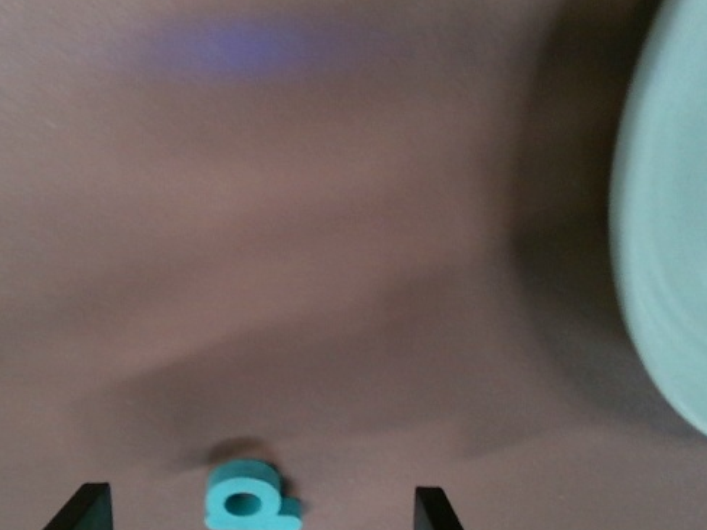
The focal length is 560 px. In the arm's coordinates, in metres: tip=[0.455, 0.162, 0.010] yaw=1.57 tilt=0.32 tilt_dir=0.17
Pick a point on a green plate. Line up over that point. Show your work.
Green plate: pixel (688, 167)
Where the gripper would land: (267, 476)
Offset right in the picture ≈ 0.109 m
Offset up in the picture ≈ 0.093 m
Picture right, in the arm's axes = (cos(yaw), sin(yaw)) = (cos(1.57), sin(1.57)) = (0.001, 1.000)
Picture up, in the arm's axes = (-sin(yaw), cos(yaw)) = (-1.000, 0.001)
Move = offset right · picture right + offset up · picture up = 0.109 · (0.001, 1.000) + 0.093 · (-1.000, 0.001) = (-0.093, 0.109) m
Goal = tip + move = (0.455, 0.162) + (-0.093, 0.109) = (0.362, 0.271) m
Distance to move = √((-0.093)² + 0.109²) = 0.143 m
Lined up to begin with (within 0.02 m)? 0.143 ≥ 0.02, so no
